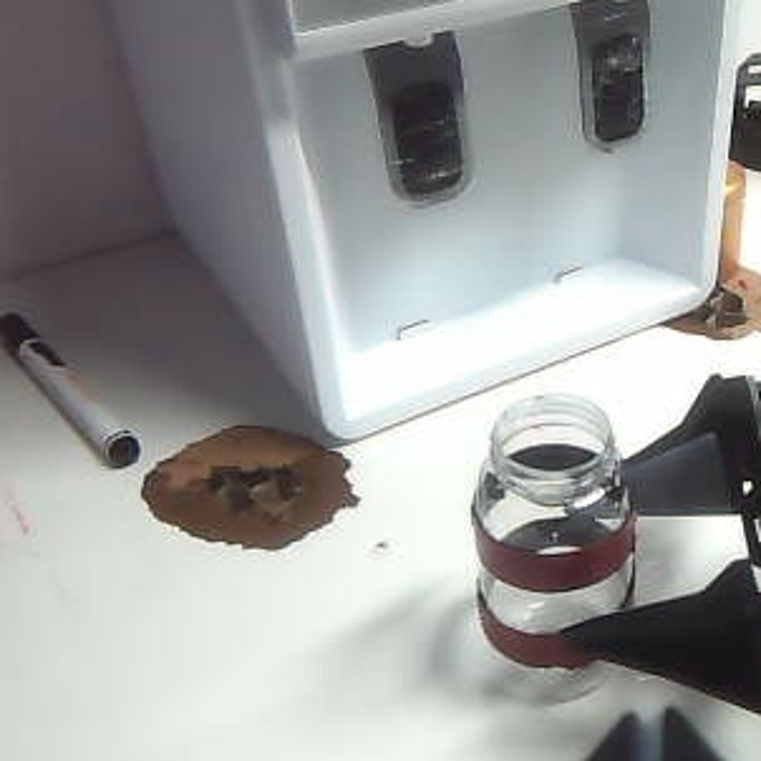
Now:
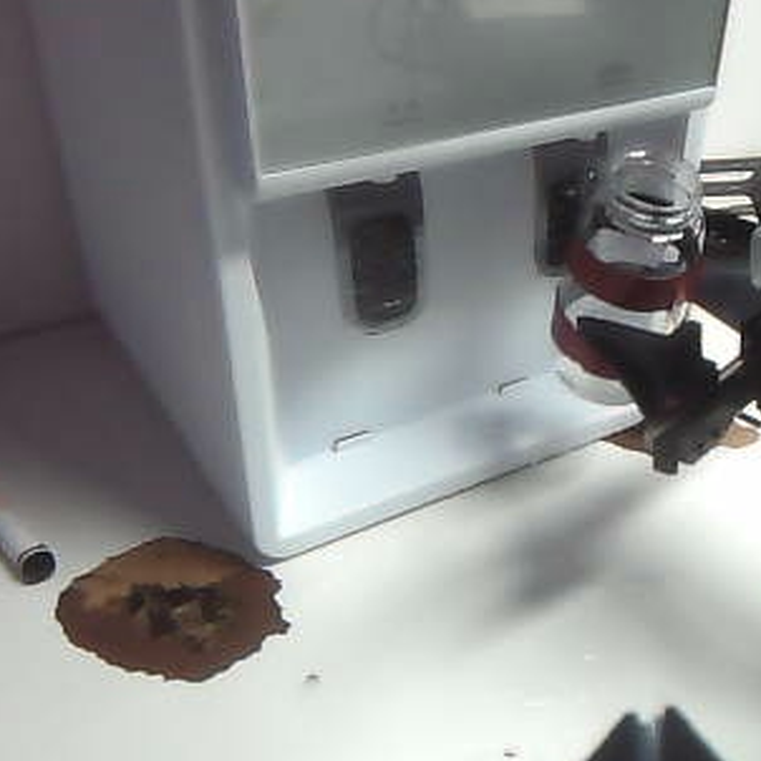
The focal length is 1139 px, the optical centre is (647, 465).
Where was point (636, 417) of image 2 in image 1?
[699, 298]
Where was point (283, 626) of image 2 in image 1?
[353, 500]
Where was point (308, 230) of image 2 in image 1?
[349, 94]
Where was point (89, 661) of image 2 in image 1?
[173, 534]
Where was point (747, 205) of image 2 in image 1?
out of view
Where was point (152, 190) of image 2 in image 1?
[206, 74]
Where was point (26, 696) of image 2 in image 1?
[115, 566]
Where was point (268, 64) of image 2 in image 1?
out of view
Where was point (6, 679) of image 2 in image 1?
[96, 551]
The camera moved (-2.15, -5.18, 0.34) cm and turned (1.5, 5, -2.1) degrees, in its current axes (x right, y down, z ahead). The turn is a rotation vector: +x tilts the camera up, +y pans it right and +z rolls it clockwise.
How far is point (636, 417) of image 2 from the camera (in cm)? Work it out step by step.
In image 1: (699, 298)
Lens distortion: small
With the camera's turn undone = (699, 298) rotated by (-1.5, -5, 2.1) degrees = (605, 329)
Shift in y = 329 - 417 = -88 px
Pixels from centre = 329 - 465 = -136 px
Depth = (focal length * move down - pixels from centre * move ahead) / shift = (1139 * (-5.18) - (-136) * 0.34) / (-88) = (-5900.02 - (-46.24)) / (-88) = -5853.78 / (-88) = 66.5 cm
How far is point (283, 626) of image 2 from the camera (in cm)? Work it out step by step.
In image 1: (353, 500)
Lens distortion: small
With the camera's turn undone = (353, 500) rotated by (-1.5, -5, 2.1) degrees = (242, 518)
Shift in y = 518 - 626 = -108 px
Pixels from centre = 518 - 465 = 53 px
Depth = (focal length * move down - pixels from centre * move ahead) / shift = (1139 * (-5.18) - 53 * 0.34) / (-108) = (-5900.02 - 18.02) / (-108) = -5918.04 / (-108) = 54.8 cm
